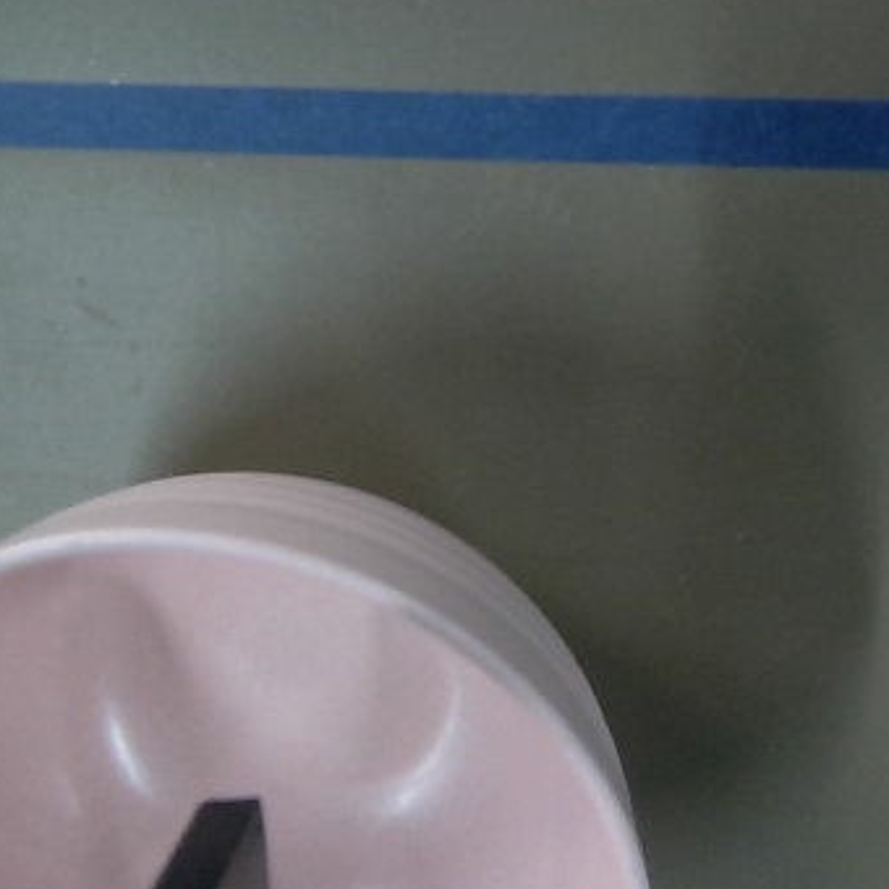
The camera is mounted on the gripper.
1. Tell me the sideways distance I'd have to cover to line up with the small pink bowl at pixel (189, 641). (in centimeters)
left by 7.2 centimetres
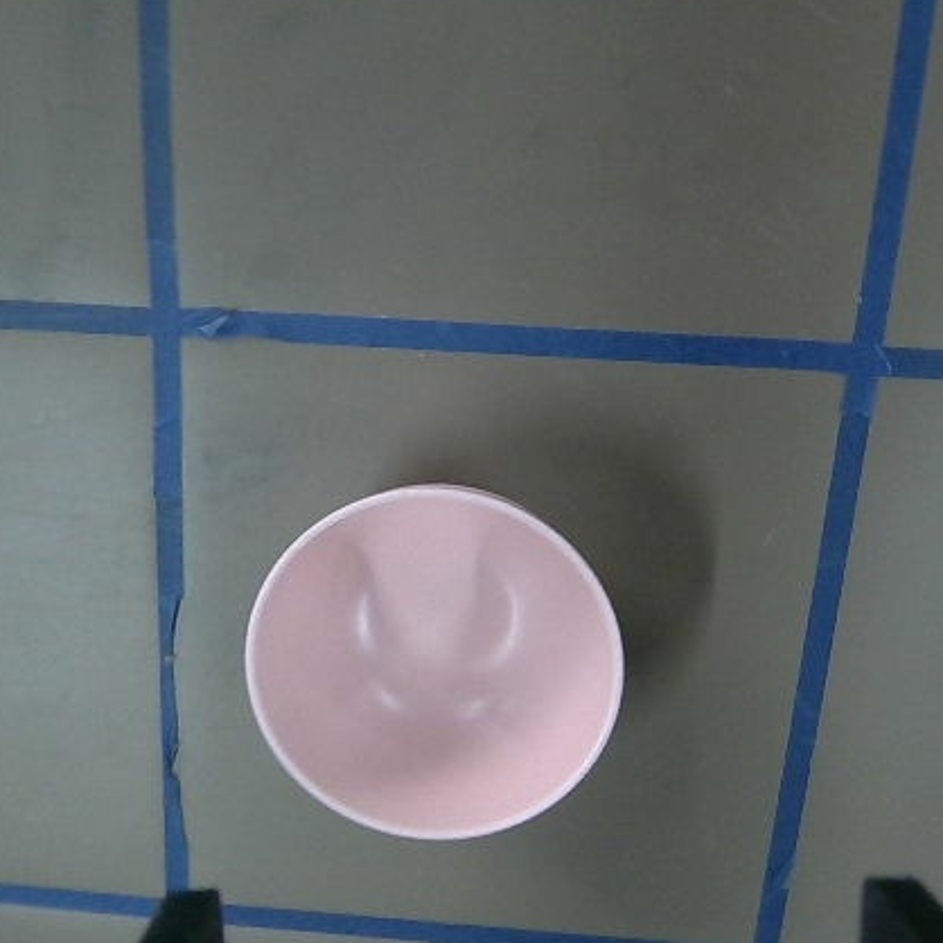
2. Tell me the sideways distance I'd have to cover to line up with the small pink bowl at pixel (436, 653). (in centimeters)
left by 2.2 centimetres
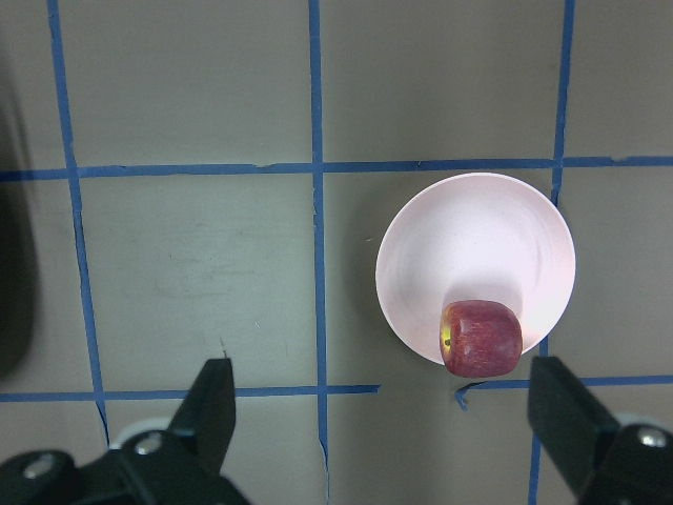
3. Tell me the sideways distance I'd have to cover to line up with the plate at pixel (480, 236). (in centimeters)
right by 11.5 centimetres
